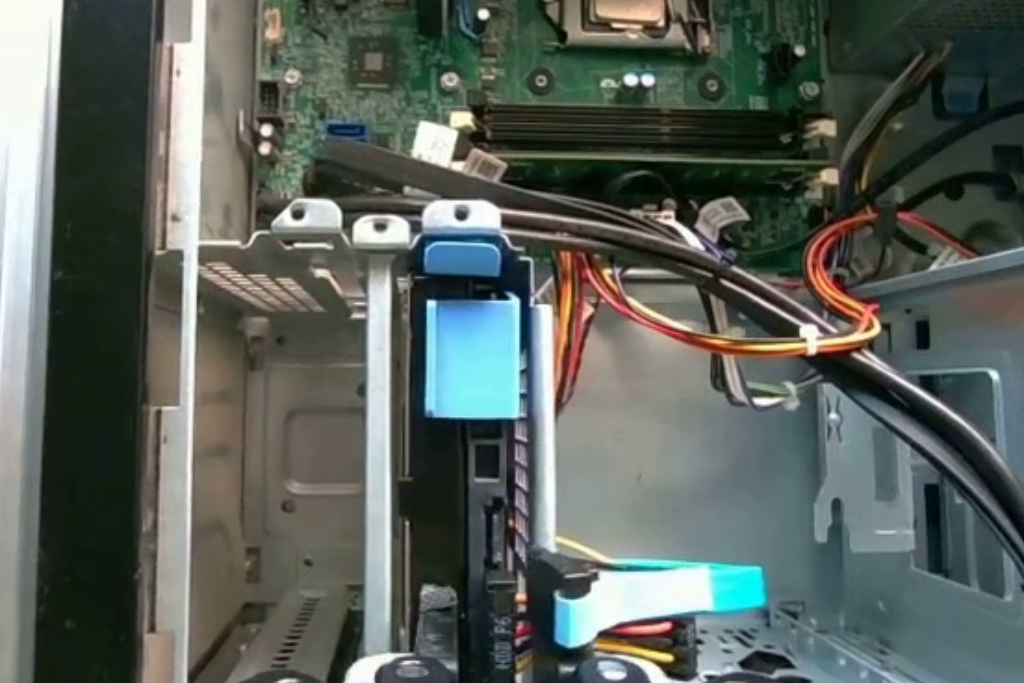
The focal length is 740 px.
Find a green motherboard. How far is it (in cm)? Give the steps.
Pixel: (347, 64)
Opposite edges: (264, 37), (820, 37)
Size in pixels = 820 - 264 = 556 px
True size ≈ 24.2 cm
Distance from the camera = focal length × true size / size in pixels = 740 × 24.2 / 556 = 32.2 cm
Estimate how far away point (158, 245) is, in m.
0.15
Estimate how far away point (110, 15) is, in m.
0.14
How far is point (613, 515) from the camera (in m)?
0.32
